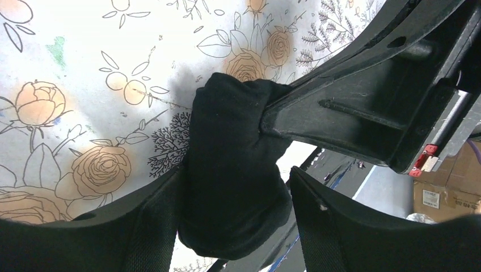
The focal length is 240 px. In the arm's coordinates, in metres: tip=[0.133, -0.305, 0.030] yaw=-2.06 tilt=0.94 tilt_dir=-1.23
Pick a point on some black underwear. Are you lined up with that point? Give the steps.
Black underwear: at (233, 147)
Where the gripper would land if lowered vertically: (238, 169)
Error right in the image ≈ -0.016 m
Error up in the image ≈ 0.019 m
Image right, in the arm's axes = (cos(yaw), sin(yaw)) = (cos(-2.06), sin(-2.06)) = (-0.470, -0.883)
Image up, in the arm's axes = (-sin(yaw), cos(yaw)) = (0.883, -0.470)
Move = error right * image right + error up * image up = -0.016 * (-0.470, -0.883) + 0.019 * (0.883, -0.470) = (0.024, 0.005) m
Target = tip + move = (0.133, -0.305) + (0.024, 0.005) = (0.157, -0.300) m
Distance to move = sqrt(0.024^2 + 0.005^2) = 0.025 m
Lined up (within 0.02 m)? 0.025 >= 0.02, so no
